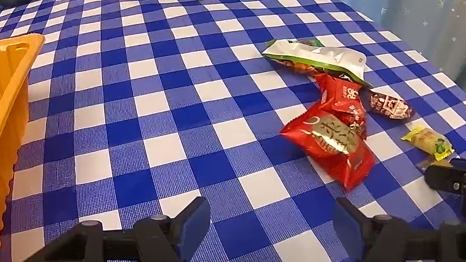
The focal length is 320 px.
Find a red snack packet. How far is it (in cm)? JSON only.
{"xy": [317, 130], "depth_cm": 21.9}
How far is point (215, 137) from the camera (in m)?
0.241
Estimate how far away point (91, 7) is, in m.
0.379
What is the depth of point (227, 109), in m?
0.266
